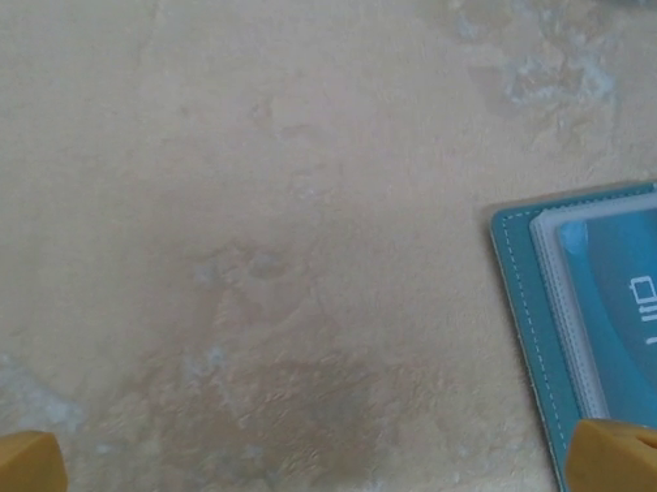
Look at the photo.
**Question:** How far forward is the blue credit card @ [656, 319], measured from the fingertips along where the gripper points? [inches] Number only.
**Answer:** 2.5

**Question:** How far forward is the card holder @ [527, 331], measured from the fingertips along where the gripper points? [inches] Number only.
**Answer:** 2.6

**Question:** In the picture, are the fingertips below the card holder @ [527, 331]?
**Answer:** yes

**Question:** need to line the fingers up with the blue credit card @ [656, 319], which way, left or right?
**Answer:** right

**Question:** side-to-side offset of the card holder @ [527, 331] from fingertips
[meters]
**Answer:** right 0.069

